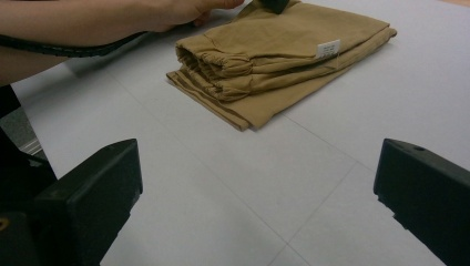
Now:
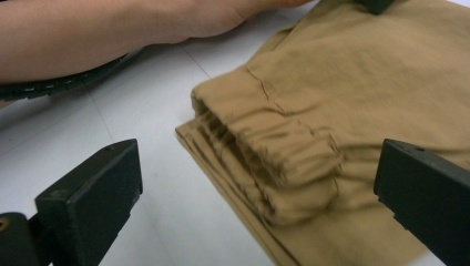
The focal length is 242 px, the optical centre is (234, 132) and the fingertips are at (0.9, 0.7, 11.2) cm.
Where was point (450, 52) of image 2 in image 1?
[311, 25]
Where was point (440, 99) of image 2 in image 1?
[305, 43]
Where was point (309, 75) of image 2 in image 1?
[238, 38]
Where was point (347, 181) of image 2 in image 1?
[256, 74]
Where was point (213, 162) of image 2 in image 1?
[189, 84]
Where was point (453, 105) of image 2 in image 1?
[310, 45]
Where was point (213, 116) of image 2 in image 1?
[188, 58]
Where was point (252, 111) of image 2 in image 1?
[208, 49]
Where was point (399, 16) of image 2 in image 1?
[289, 13]
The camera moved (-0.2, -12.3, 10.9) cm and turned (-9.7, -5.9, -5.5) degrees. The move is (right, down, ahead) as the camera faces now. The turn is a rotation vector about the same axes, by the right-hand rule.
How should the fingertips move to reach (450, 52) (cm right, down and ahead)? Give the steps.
Match in image 1: (311, 25)
Lens distortion: small
With the camera's turn undone = (311, 25) rotated by (9.7, 5.9, 5.5) degrees = (362, -24)
Parallax in x = 362 − 450 = -88 px
Pixels from centre = 362 − 234 = 128 px
Depth = (focal length × move right − pixels from centre × move ahead) / parallax = (242 × (-0.2) − 128 × 10.9) / (-88) = (-48.4 − 1395.2) / (-88) = -1443.6 / (-88) = 16.4 cm
Right of the camera ≈ 14.8 cm
Down from the camera ≈ -5.5 cm
Offset = (right, down, depth) − fingertips = (14.8, -5.5, 16.4) − (0.9, 0.7, 11.2) = (13.9, -6.2, 5.2) cm
Between the fingers? no
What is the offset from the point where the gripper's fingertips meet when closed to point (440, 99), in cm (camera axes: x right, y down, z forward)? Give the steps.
Match in image 1: (305, 43)
Lens distortion: small
With the camera's turn undone = (305, 43) rotated by (9.7, 5.9, 5.5) degrees = (352, -2)
Parallax in y = -2 − 99 = -101 px
Pixels from centre = -2 − 132 = -134 px
Depth = (focal length × move down − pixels from centre × move ahead) / parallax = (242 × (-12.3) − (-134) × 10.9) / (-101) = (-2976.6 − (-1460.6)) / (-101) = -1516 / (-101) = 15.0 cm
Right of the camera = (x − centre x) × depth / focal length = (440 − 234) × 15.0 / 242 = 12.8 cm
Down from the camera = (y − centre y) × depth / focal length = (99 − 132) × 15.0 / 242 = -2.0 cm
Offset = (right, down, depth) − fingertips = (12.8, -2.0, 15.0) − (0.9, 0.7, 11.2) = (11.9, -2.7, 3.8) cm
Between the fingers? no
